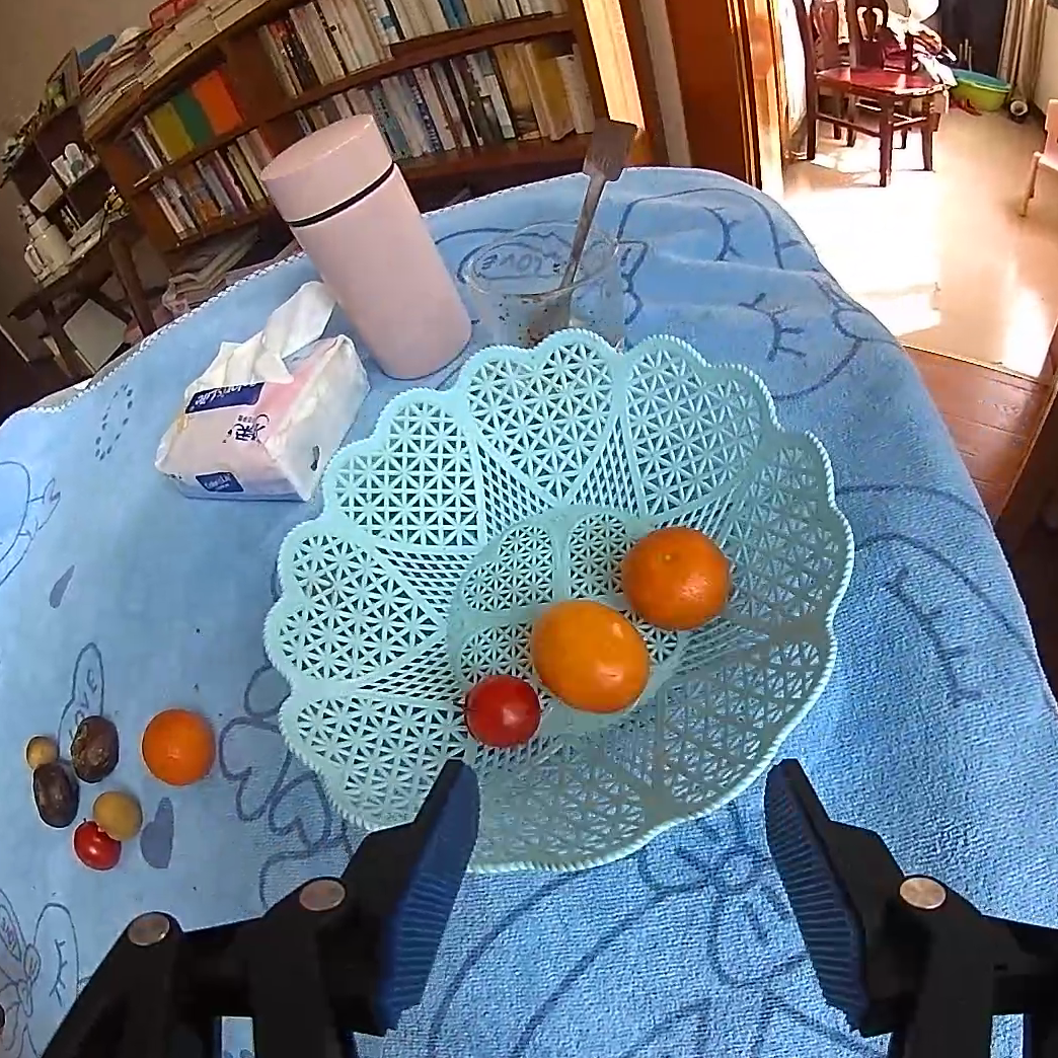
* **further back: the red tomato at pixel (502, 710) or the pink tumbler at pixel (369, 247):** pink tumbler
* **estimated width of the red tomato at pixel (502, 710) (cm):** 2.8
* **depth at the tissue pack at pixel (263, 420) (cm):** 28.3
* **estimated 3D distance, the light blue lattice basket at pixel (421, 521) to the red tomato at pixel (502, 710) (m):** 0.102
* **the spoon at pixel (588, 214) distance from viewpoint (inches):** 10.4
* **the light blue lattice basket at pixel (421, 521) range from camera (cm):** 26.9
